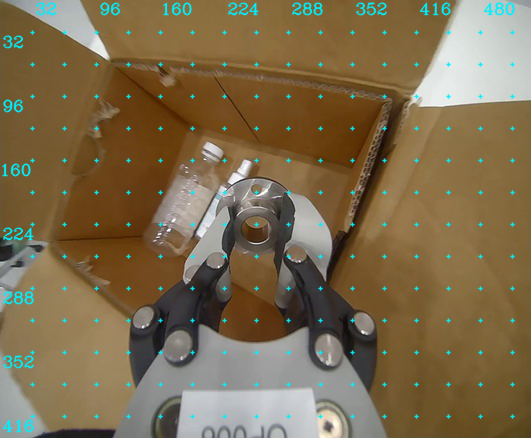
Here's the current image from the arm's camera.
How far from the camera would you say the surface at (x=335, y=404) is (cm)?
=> Approximately 4.7 centimeters
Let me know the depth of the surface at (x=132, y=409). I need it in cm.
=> Approximately 4.5 centimeters
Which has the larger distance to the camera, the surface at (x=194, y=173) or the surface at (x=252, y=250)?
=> The surface at (x=194, y=173)
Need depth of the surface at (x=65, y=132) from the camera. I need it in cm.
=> Approximately 20.9 centimeters
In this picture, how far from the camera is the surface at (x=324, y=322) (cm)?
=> Approximately 6.1 centimeters
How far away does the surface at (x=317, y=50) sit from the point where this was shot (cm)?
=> Approximately 12.2 centimeters
